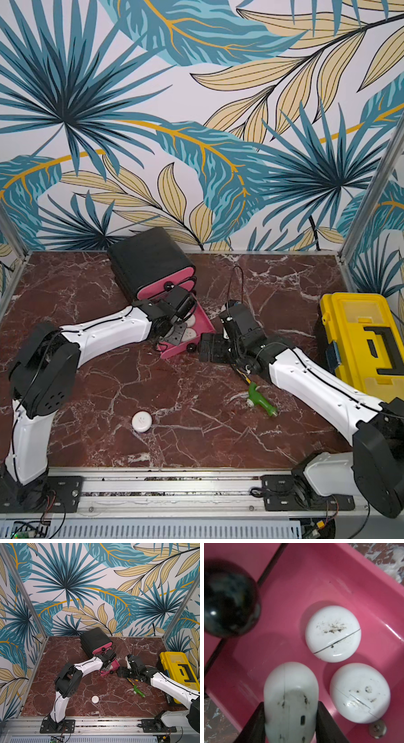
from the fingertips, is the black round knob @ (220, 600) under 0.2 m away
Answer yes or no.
Yes.
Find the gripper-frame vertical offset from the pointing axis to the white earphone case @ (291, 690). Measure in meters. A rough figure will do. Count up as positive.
+0.03
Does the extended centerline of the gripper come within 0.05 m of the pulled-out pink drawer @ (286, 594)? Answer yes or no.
No.
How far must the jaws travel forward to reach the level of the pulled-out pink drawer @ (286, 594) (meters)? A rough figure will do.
0.07
